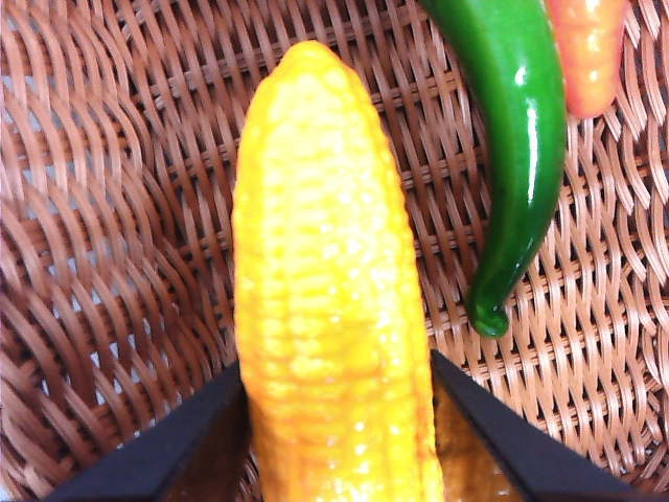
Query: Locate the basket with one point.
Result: (106, 209)
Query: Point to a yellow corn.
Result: (325, 294)
